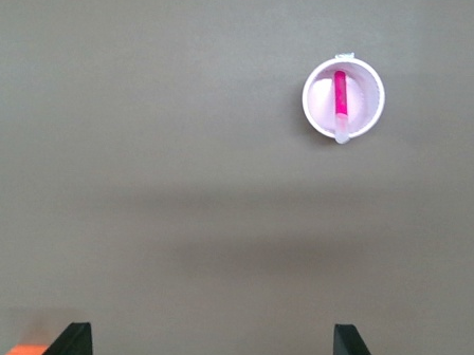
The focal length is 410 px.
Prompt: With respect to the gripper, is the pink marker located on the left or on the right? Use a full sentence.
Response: For alignment with the pink marker, the direction of travel is right.

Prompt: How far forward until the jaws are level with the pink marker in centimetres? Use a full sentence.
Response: To be level with the pink marker, the gripper must still advance 29.5 cm.

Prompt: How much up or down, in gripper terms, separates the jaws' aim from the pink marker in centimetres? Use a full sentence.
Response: To bring the jaws onto the pink marker vertically in the wrist view, the gripper should travel 8.9 cm up.

